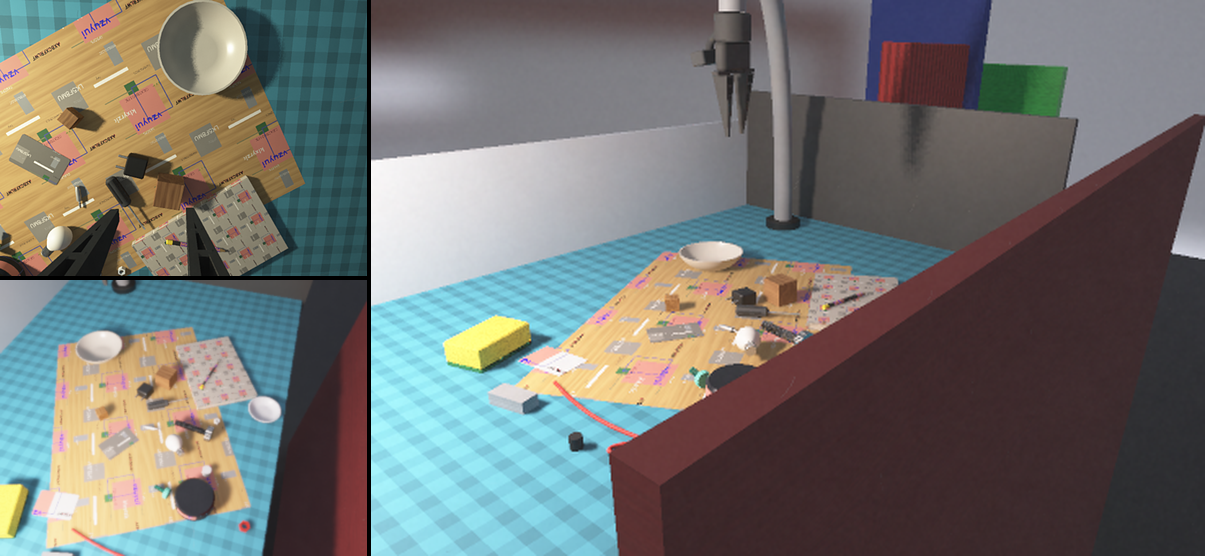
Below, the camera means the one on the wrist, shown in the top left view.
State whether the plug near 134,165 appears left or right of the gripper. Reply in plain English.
The side of the gripper that the plug near 134,165 is on is the left.
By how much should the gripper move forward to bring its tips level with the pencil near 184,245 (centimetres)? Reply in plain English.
To be level with the pencil near 184,245, the gripper must still advance 27 centimetres.
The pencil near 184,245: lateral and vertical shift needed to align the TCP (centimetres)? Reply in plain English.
In the plane at right angles to the fingers, the tool must move to align with the pencil near 184,245 by 2 centimetres right and 21 centimetres down.
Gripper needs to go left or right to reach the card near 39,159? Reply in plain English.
Horizontally, the card near 39,159 is offset from the gripper to the left.
